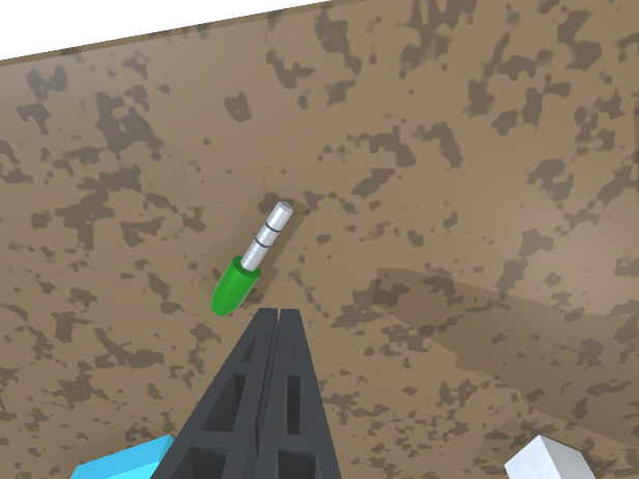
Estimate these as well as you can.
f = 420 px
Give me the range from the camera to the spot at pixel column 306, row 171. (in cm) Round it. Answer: 15cm
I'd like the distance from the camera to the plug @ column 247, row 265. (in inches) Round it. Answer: 6in
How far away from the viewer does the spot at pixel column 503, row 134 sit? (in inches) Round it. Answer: 6in
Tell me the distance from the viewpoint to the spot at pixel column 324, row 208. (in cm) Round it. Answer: 16cm
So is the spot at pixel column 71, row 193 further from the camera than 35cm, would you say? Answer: no
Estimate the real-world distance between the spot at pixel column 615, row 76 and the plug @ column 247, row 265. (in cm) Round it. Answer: 14cm
